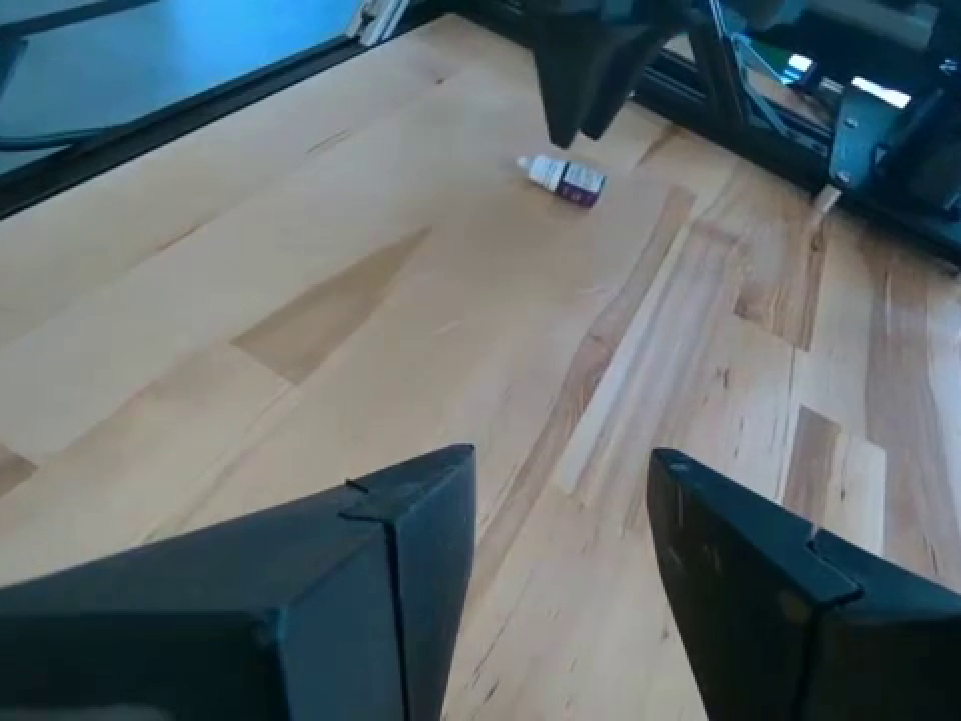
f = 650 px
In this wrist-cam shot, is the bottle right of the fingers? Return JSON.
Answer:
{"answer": true}
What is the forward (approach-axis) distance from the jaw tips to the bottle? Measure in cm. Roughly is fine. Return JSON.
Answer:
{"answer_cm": 28}
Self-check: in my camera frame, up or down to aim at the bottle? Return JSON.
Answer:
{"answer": "up"}
